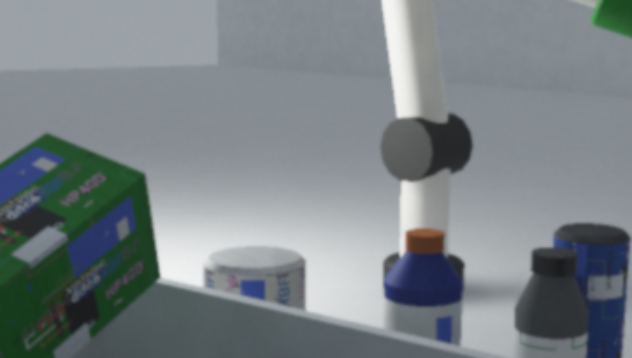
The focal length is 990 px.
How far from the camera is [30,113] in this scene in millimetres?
2868

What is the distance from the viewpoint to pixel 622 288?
676 mm

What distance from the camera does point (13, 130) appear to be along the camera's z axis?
2437 millimetres

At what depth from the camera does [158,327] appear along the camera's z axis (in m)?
0.608

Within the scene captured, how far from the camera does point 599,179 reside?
174.2cm

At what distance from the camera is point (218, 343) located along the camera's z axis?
577mm
